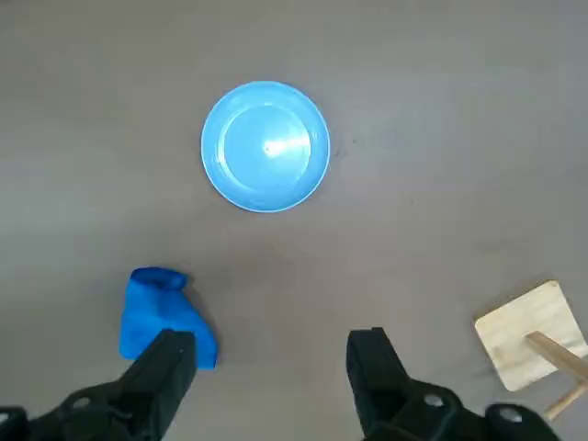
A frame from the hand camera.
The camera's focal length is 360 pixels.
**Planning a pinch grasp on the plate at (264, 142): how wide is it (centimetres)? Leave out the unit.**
19.8

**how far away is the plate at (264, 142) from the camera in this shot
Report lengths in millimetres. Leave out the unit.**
564

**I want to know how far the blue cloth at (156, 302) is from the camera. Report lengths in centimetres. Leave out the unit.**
56.2

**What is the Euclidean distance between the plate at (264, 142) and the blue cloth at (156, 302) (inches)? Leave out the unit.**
12.0

